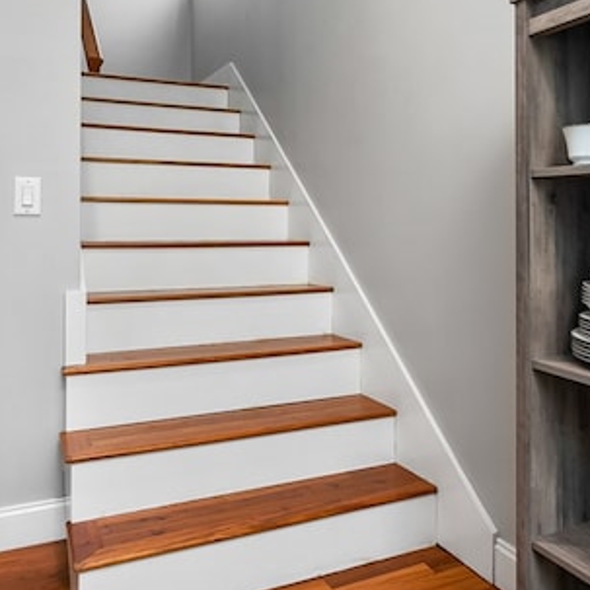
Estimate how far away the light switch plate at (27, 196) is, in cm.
202.5
